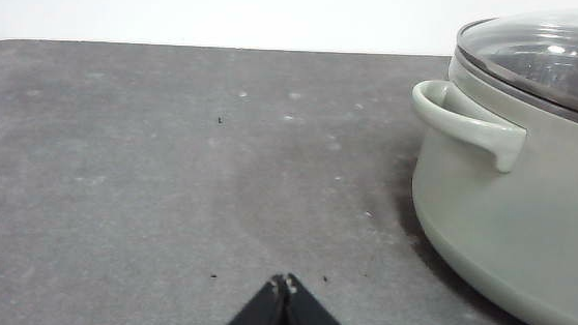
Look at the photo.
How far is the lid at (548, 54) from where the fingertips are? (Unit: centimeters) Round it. roughly 33 centimeters
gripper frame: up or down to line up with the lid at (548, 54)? up
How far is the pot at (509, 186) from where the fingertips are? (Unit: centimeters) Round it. roughly 17 centimeters
